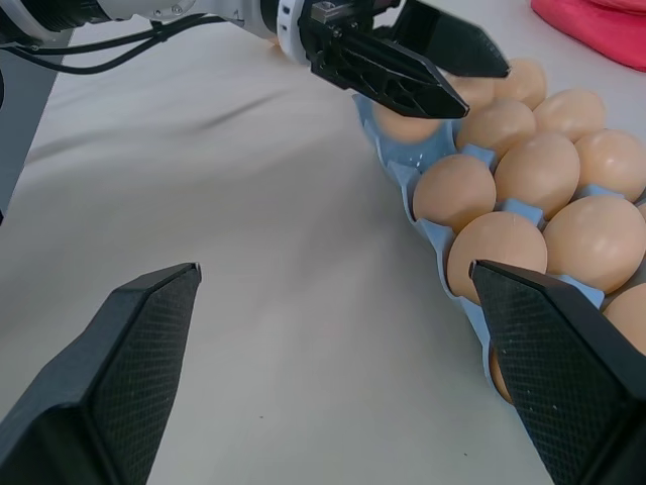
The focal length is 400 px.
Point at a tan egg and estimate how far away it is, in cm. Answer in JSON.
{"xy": [506, 237], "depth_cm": 16.9}
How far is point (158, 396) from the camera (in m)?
0.075
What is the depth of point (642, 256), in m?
0.177
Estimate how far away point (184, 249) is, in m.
0.228
